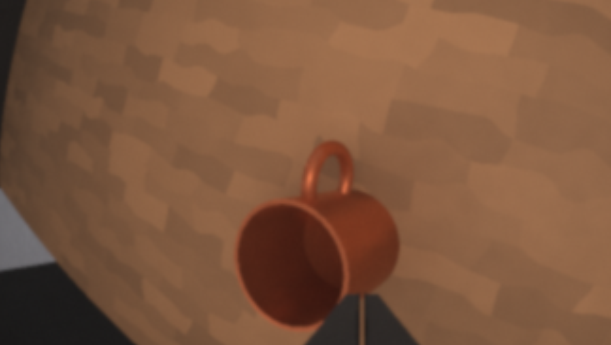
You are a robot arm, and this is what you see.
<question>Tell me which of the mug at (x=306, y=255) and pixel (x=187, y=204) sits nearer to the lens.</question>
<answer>mug at (x=306, y=255)</answer>
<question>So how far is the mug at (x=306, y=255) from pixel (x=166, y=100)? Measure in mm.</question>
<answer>227</answer>
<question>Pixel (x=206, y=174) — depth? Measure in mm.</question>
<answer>407</answer>
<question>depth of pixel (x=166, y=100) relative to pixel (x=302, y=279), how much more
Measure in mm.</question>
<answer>115</answer>
